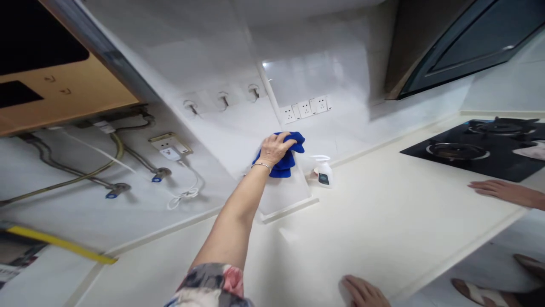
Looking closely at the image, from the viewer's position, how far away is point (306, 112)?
631 millimetres

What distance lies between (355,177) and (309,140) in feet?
1.16

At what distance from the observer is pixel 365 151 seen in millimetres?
887

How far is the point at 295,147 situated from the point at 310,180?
0.48 metres

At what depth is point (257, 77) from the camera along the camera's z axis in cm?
33.6

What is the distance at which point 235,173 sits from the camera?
18.12 inches

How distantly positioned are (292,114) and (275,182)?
396 millimetres

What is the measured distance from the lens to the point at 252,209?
0.29 meters

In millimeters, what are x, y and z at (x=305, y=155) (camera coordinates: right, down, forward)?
(156, 13, 758)

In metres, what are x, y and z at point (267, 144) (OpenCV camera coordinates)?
(-0.026, -0.035, 0.407)

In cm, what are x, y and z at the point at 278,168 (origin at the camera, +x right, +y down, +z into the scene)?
(0.6, 6.7, 47.1)

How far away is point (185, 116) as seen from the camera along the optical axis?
0.33 meters

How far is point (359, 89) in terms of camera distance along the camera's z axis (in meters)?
0.66

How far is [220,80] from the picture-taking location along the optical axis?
12.46 inches

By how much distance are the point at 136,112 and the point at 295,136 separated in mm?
438

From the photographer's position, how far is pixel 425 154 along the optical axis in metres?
0.88

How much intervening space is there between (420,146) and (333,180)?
673mm

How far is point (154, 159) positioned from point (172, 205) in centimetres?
28.0
